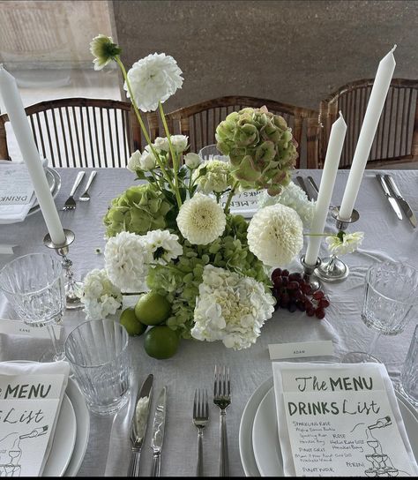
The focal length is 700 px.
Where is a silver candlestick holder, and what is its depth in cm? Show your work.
Pixel: (67, 266)
Endpoints: (63, 228), (76, 308)
Size in pixels = sqrt((76 - 63)^2 + (308 - 228)^2) = 81 px
Physical size ≈ 11.9 cm
Distance = focal length * physical size / size in pixels = 700 * 11.9 / 81 = 102.8 cm
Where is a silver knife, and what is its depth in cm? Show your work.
Pixel: (139, 424)
Endpoints: (131, 476), (150, 373)
Size in pixels = sqrt((150 - 131)^2 + (476 - 373)^2) = 105 px
Physical size ≈ 12.8 cm
Distance = focal length * physical size / size in pixels = 700 * 12.8 / 105 = 85.3 cm
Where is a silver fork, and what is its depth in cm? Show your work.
Pixel: (223, 406)
Endpoints: (221, 369), (224, 476)
Size in pixels = sqrt((224 - 221)^2 + (476 - 369)^2) = 107 px
Physical size ≈ 13.7 cm
Distance = focal length * physical size / size in pixels = 700 * 13.7 / 107 = 89.6 cm
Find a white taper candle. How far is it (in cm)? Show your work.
Pixel: (367, 133)
Endpoints: (342, 218), (395, 45)
Size in pixels = sqrt((395 - 342)^2 + (218 - 45)^2) = 181 px
Physical size ≈ 25.5 cm
Distance = focal length * physical size / size in pixels = 700 * 25.5 / 181 = 98.6 cm
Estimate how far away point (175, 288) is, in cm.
90.5
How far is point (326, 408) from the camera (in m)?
0.848
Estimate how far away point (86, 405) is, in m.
0.872
